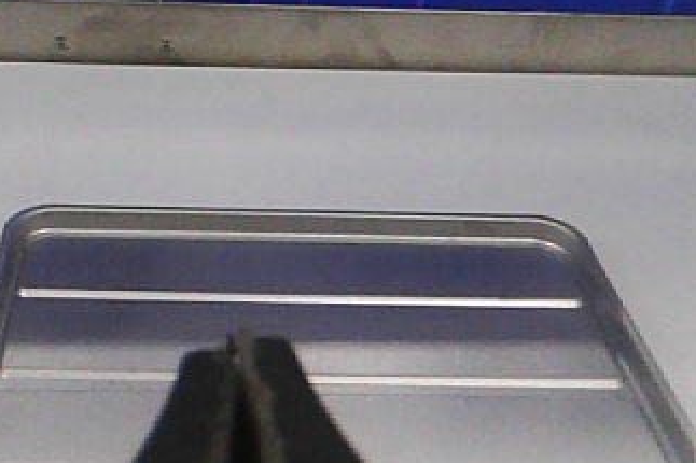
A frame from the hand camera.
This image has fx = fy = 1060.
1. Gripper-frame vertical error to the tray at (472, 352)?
down: 13.9 cm
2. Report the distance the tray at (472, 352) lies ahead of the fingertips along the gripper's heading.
~23.8 cm
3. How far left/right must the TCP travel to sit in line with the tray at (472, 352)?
right: 8.8 cm
